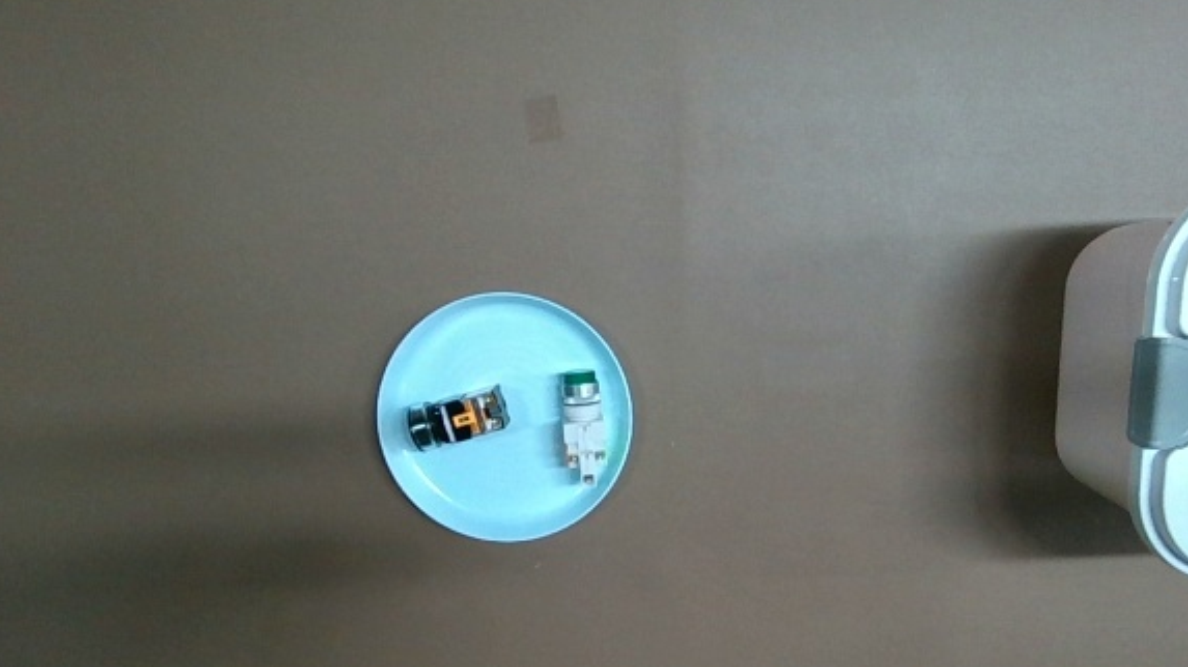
Can you tell whether the blue plate is broader than 3 inches? Reply YES or NO.
YES
